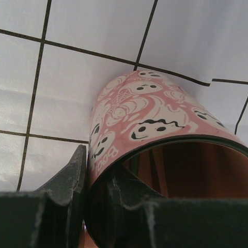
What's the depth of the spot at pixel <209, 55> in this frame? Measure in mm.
~221 mm

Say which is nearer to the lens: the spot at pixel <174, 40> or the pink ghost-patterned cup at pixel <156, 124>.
the pink ghost-patterned cup at pixel <156, 124>

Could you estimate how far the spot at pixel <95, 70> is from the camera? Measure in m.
~0.190 m

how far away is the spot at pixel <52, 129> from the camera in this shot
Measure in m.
~0.198 m

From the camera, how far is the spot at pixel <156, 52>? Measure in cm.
~20.2 cm

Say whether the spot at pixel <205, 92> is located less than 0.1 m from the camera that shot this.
no

